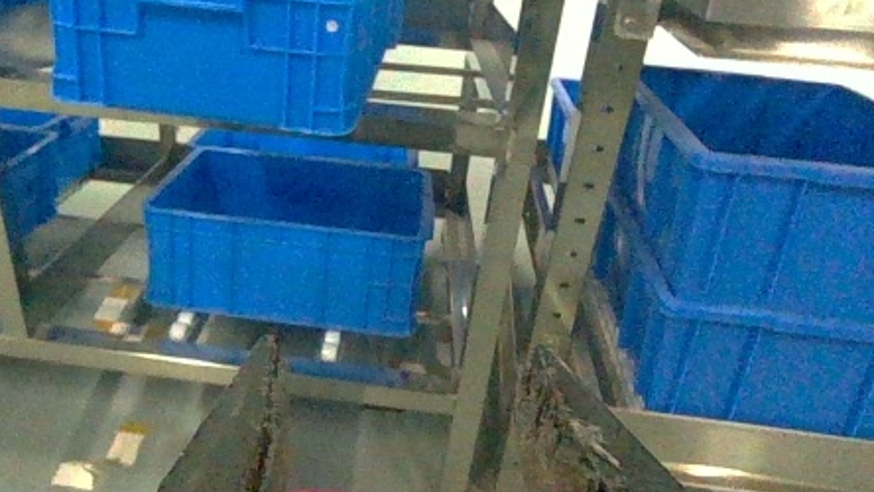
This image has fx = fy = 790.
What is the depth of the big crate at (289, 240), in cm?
115.7
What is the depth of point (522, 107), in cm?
85.3
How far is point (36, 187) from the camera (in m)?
1.421
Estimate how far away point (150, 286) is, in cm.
122.7
